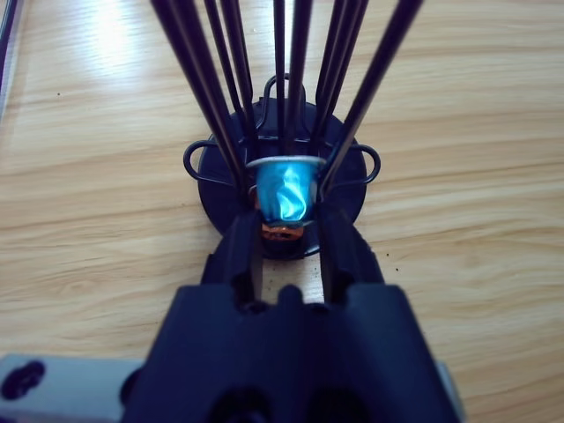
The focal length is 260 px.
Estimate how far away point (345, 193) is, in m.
0.17
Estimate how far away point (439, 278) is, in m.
0.17
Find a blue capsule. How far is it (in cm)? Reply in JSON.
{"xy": [284, 189], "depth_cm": 10.2}
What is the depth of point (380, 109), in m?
0.19
